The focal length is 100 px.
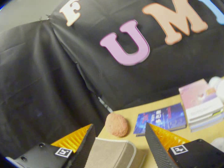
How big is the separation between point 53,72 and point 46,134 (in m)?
0.544

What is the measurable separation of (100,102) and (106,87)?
0.614ft

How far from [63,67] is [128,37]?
0.607 metres

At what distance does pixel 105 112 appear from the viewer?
908 mm

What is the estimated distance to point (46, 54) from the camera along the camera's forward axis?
2.485 ft

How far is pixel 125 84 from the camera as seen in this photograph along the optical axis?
0.777 m

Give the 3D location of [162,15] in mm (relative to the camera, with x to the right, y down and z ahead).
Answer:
(263, -434, 383)

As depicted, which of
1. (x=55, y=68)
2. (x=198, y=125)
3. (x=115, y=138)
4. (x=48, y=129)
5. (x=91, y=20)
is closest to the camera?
(x=198, y=125)

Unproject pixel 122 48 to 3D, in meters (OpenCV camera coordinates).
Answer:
(0.066, -0.279, 0.651)

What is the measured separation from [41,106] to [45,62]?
425 mm

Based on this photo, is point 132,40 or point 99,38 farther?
point 99,38

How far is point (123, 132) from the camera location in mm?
388

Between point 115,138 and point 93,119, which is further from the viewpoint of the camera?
point 93,119

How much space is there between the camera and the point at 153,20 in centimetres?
43.7

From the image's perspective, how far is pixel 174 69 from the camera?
53.1 centimetres

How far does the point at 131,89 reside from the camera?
770mm

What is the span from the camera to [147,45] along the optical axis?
1.814ft
